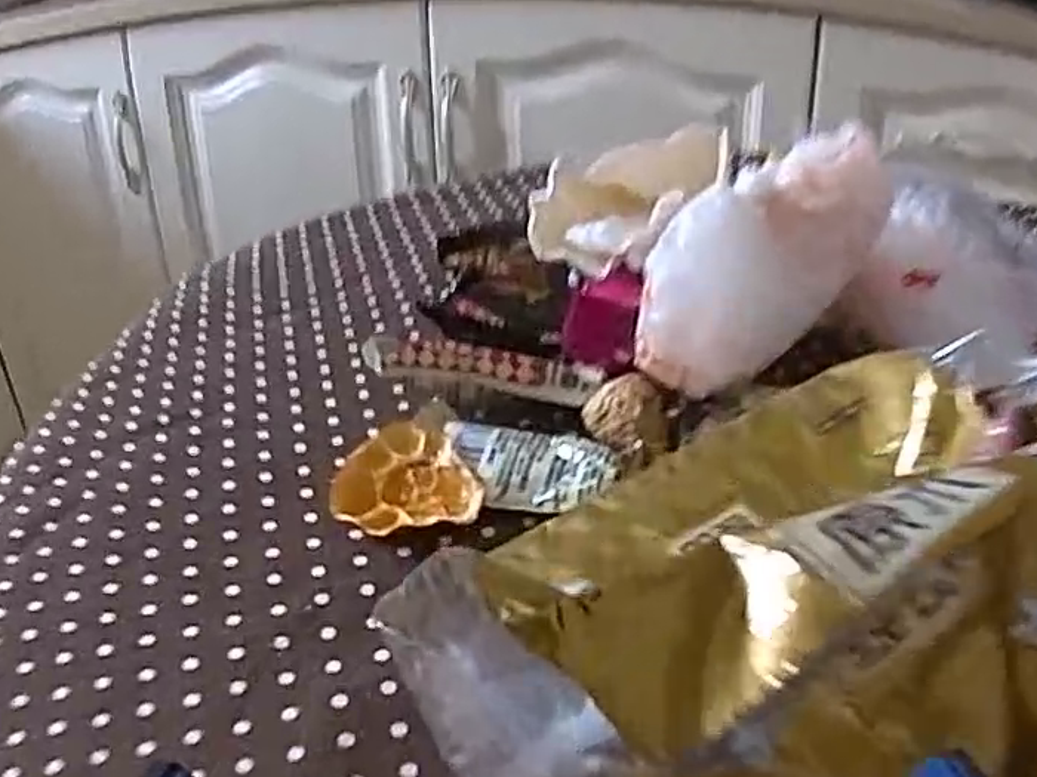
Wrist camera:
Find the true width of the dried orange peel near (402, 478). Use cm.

3.8 cm

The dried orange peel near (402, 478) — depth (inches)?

10.0 in

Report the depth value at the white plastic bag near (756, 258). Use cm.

23.8 cm

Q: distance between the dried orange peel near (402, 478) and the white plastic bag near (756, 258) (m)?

0.116 m

